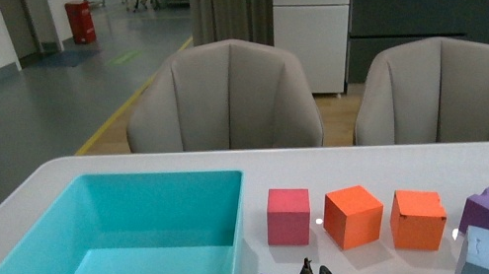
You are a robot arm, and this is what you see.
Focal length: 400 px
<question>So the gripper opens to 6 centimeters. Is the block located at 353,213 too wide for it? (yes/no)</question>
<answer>Yes</answer>
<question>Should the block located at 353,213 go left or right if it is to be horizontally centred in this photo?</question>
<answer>Left</answer>
